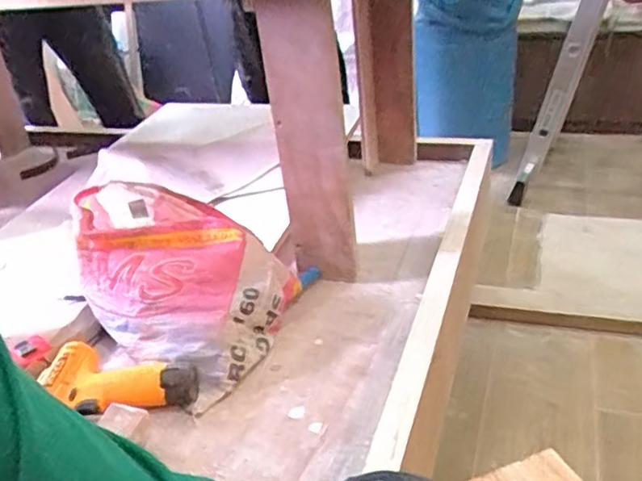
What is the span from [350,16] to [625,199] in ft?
4.48

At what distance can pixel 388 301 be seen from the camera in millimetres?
948

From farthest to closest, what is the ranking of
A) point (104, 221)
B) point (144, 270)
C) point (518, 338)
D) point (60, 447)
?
point (518, 338) → point (104, 221) → point (144, 270) → point (60, 447)

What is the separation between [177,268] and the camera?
85.1cm

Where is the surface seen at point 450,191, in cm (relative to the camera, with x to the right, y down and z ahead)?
(27.5, -10.4, 132.0)

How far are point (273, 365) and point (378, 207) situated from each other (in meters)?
0.49

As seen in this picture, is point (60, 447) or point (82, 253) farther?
point (82, 253)

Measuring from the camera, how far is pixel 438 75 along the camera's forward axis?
2.43 metres

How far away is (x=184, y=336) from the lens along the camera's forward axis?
80.7 centimetres

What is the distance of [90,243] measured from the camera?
85.5cm

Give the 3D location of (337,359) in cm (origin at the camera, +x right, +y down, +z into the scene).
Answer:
(2.3, 16.1, 84.0)

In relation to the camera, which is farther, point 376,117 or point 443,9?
point 443,9

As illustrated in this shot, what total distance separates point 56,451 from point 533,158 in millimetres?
2208

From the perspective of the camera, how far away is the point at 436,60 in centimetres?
239.3

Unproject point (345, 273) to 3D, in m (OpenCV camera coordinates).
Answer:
(0.039, 0.053, 1.001)

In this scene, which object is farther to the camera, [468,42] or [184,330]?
[468,42]

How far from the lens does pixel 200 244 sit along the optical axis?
2.906 ft

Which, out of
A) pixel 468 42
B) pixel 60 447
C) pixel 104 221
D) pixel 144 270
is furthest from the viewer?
pixel 468 42

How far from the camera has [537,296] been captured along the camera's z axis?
1.51m

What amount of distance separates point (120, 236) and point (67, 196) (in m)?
0.70

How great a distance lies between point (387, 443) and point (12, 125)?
1.54 metres

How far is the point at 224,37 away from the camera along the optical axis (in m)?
2.51

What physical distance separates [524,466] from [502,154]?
7.819 feet
